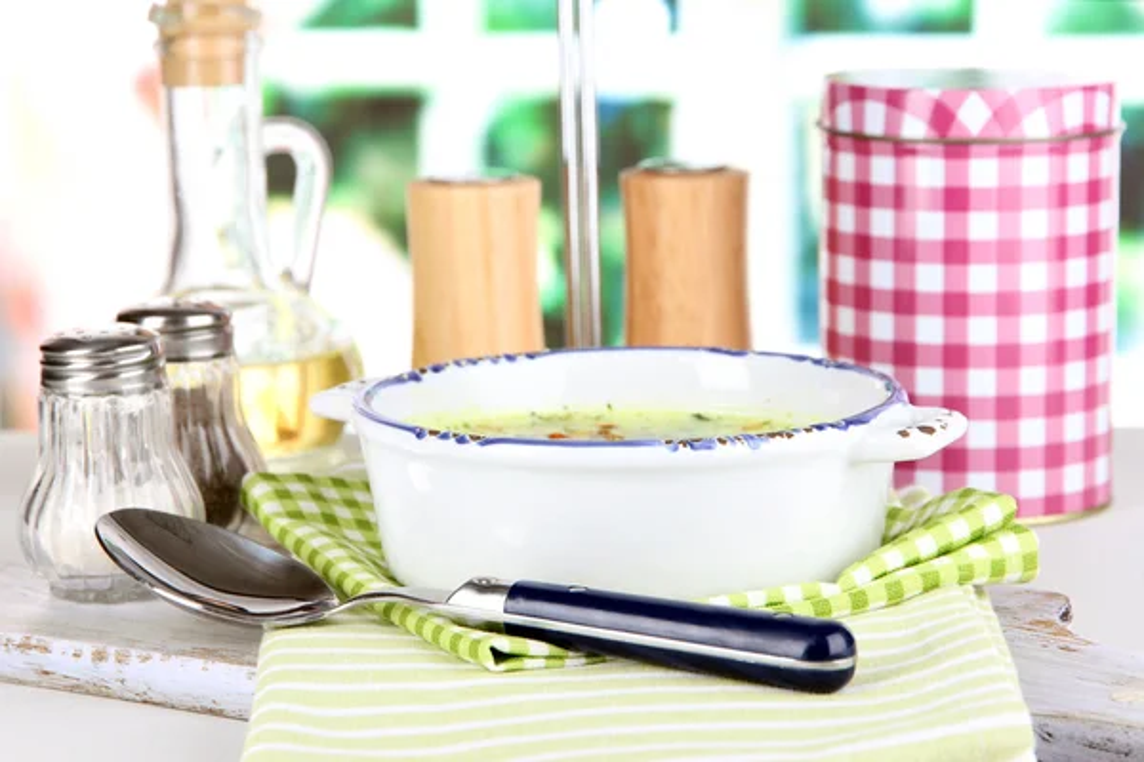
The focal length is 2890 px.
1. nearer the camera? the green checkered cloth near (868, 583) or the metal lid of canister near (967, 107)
the green checkered cloth
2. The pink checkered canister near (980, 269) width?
4in
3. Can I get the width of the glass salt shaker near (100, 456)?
2in
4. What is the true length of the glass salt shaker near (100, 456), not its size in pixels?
4in
